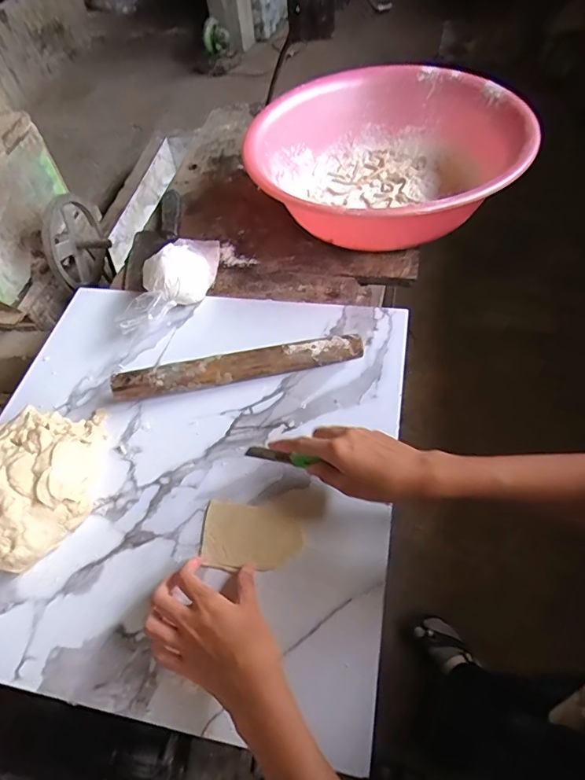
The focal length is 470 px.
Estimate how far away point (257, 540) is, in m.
0.47
